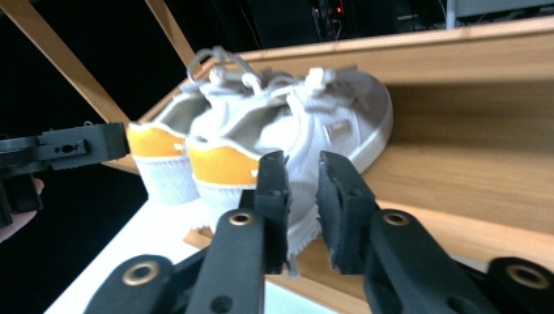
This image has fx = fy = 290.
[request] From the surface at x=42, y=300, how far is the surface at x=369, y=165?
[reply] 1253 mm
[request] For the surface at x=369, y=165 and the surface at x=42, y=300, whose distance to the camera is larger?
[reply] the surface at x=42, y=300
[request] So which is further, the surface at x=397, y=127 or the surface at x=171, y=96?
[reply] the surface at x=171, y=96
